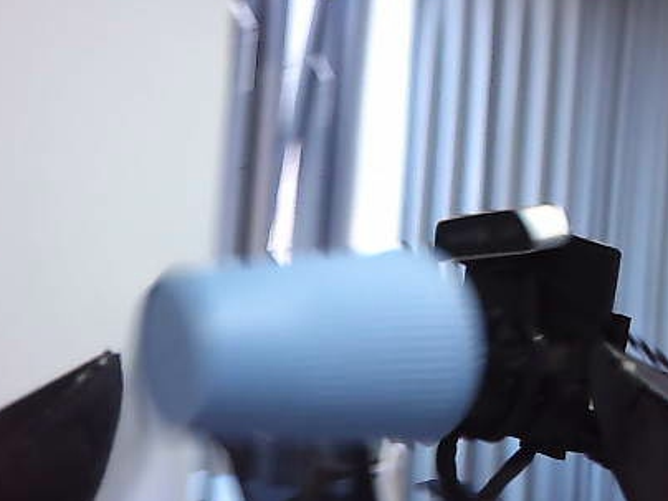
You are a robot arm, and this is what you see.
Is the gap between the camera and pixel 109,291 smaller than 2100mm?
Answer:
Yes
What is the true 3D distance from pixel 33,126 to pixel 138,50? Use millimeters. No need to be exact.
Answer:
I'd say 305mm.
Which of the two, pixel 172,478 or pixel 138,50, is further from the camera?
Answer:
I think pixel 172,478.
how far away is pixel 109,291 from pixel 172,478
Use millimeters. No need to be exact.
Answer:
That's roughly 551mm.
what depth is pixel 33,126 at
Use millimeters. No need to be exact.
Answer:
It's about 1133mm away.
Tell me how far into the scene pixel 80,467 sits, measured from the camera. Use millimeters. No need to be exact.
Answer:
Somewhere near 117mm.
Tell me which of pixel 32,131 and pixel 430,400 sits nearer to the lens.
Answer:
Looks like pixel 430,400.
